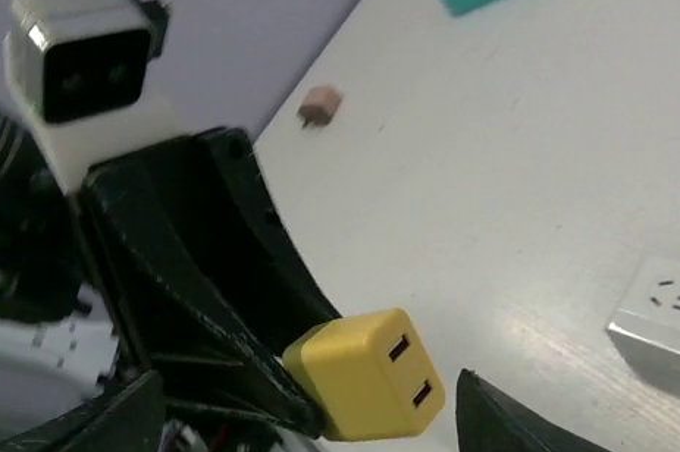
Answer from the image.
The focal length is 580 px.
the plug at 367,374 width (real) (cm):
4.1
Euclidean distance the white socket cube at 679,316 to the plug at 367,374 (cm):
25.7
